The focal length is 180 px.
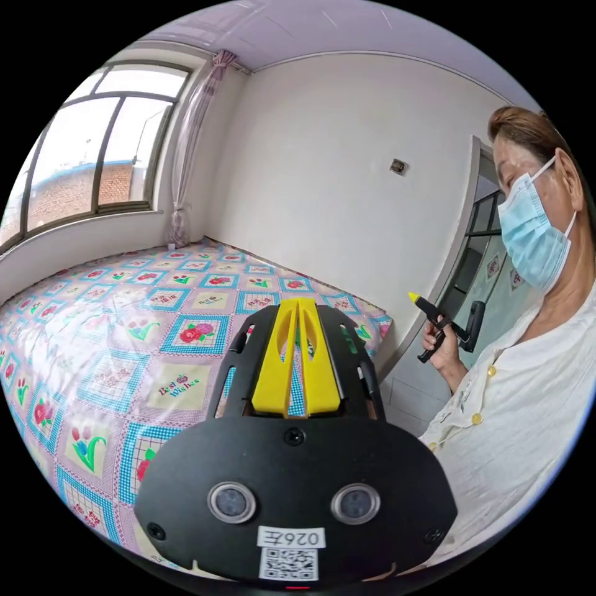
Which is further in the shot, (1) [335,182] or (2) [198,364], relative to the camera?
(1) [335,182]

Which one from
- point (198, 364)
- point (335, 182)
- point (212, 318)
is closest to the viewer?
point (198, 364)

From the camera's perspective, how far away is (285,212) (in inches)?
52.79

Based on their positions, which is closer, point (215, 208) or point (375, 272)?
point (375, 272)

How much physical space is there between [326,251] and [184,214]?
1481 mm

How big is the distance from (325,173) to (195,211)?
1403mm

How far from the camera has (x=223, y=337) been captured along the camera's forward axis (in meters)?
0.704

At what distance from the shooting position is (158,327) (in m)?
0.619

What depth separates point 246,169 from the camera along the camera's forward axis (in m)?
1.351

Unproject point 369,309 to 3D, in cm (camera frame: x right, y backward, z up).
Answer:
(51.6, -125.6, -5.0)

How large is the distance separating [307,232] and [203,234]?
1.319 meters

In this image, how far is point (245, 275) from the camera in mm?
1257

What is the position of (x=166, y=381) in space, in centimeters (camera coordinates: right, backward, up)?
(-44.6, -44.8, -26.1)

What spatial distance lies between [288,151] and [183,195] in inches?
42.90

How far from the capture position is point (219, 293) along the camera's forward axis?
0.975 metres

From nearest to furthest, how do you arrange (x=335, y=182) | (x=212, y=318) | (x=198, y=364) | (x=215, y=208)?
1. (x=198, y=364)
2. (x=212, y=318)
3. (x=335, y=182)
4. (x=215, y=208)

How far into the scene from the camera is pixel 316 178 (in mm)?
1140

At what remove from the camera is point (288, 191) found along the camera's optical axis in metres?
1.267

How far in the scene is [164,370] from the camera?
478 mm

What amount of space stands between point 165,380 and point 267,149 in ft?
5.907

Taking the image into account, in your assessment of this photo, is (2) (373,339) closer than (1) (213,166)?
Yes

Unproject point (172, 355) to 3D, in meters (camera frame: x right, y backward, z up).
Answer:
(-0.482, -0.543, -0.198)

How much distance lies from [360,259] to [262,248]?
2.852 ft
